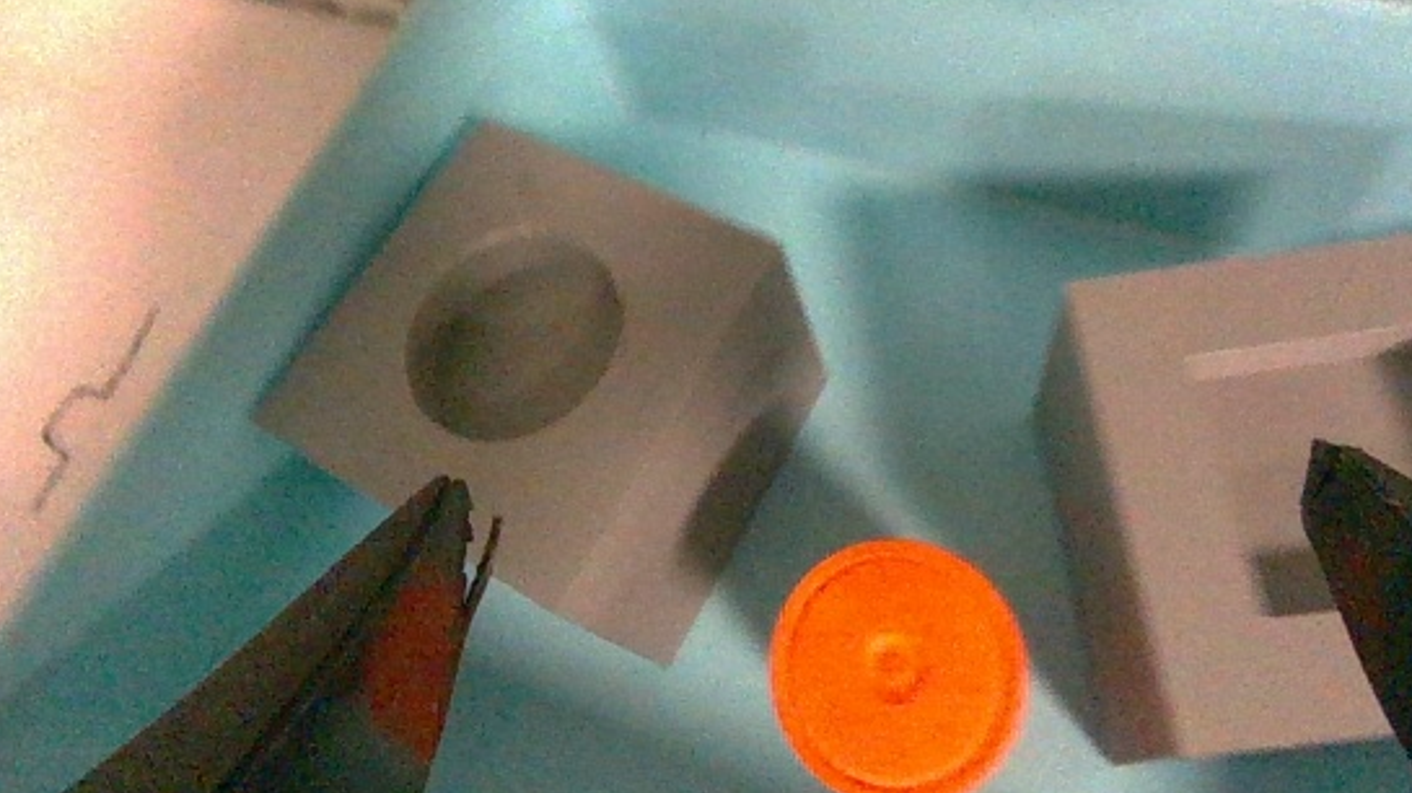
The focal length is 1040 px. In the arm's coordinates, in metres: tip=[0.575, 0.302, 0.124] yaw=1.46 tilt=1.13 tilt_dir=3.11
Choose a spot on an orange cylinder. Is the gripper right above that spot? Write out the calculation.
Orange cylinder: at (897, 672)
Where the gripper would land: (894, 694)
Offset right in the picture ≈ 0.001 m
Offset up in the picture ≈ 0.003 m
Picture right, in the arm's axes = (cos(yaw), sin(yaw)) = (cos(1.46), sin(1.46)) = (0.111, 0.994)
Picture up, in the arm's axes = (-sin(yaw), cos(yaw)) = (-0.994, 0.111)
Move = offset right × picture right + offset up × picture up = 0.001 × (0.111, 0.994) + 0.003 × (-0.994, 0.111) = (-0.003, 0.001) m
Goal = tip + move = (0.575, 0.302) + (-0.003, 0.001) = (0.572, 0.303) m
Length of the move = √((-0.003)² + 0.001²) = 0.003 m
Lined up (within 0.02 m)? 0.003 < 0.02, so yes
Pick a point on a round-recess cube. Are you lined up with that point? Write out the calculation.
Round-recess cube: at (553, 371)
Where the gripper would land: (894, 694)
Offset right in the picture ≈ -0.070 m
Offset up in the picture ≈ 0.068 m
Picture right, in the arm's axes = (cos(yaw), sin(yaw)) = (cos(1.46), sin(1.46)) = (0.111, 0.994)
Picture up, in the arm's axes = (-sin(yaw), cos(yaw)) = (-0.994, 0.111)
Move = offset right × picture right + offset up × picture up = -0.070 × (0.111, 0.994) + 0.068 × (-0.994, 0.111) = (-0.075, -0.062) m
Goal = tip + move = (0.575, 0.302) + (-0.075, -0.062) = (0.500, 0.240) m
Length of the move = √((-0.075)² + (-0.062)²) = 0.097 m
Lined up (within 0.02 m)? 0.097 ≥ 0.02, so no
